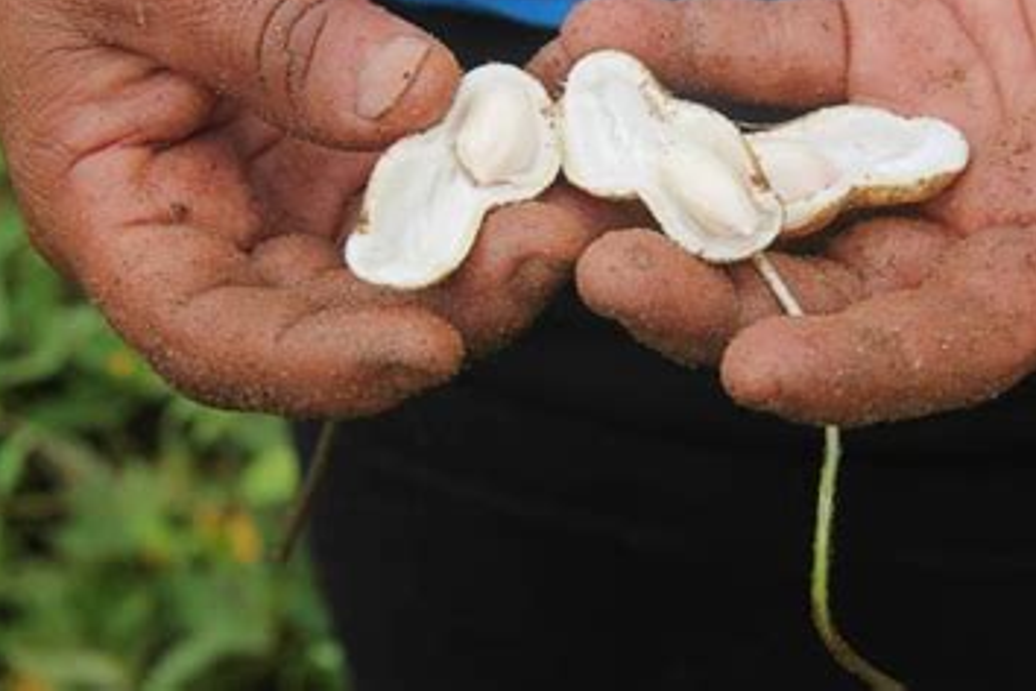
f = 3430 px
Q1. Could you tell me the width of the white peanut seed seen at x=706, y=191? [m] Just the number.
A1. 0.009

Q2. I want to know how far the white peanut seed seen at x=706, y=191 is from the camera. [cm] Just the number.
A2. 47.3

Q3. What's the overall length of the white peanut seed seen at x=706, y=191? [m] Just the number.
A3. 0.016

